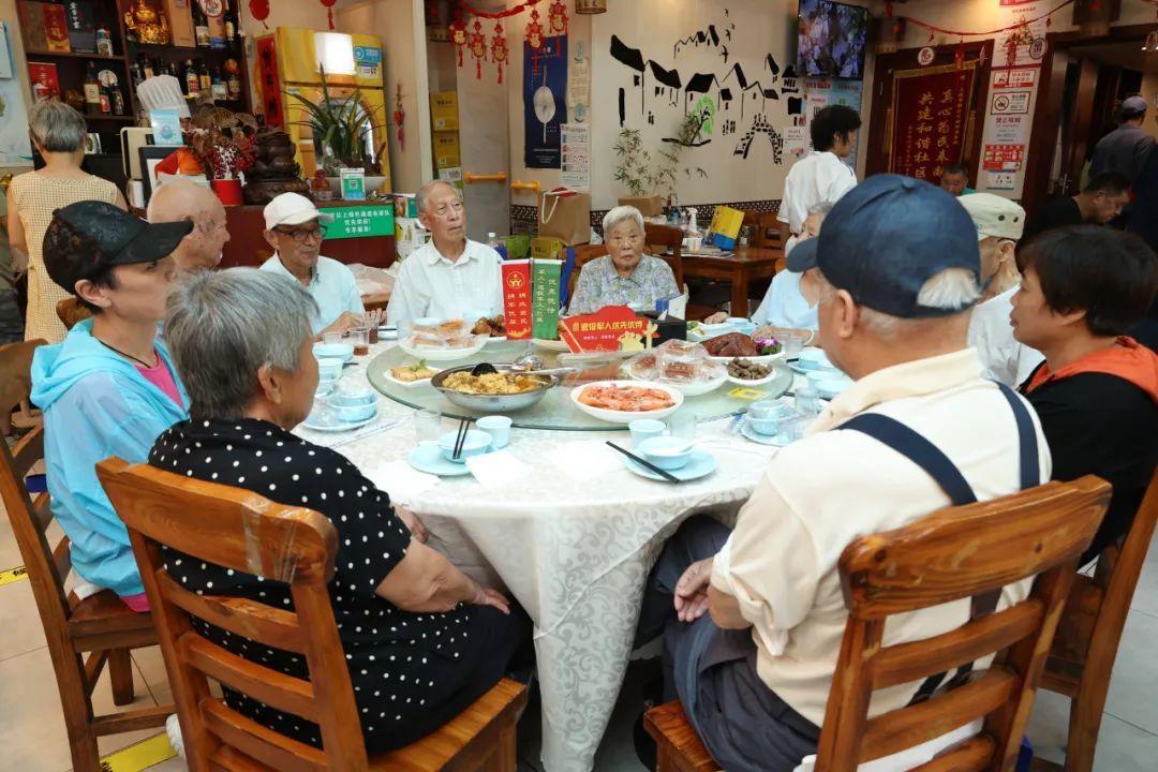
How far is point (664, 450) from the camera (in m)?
1.54
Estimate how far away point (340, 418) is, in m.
1.83
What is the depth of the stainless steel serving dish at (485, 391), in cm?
182.7
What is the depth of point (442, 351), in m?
2.32
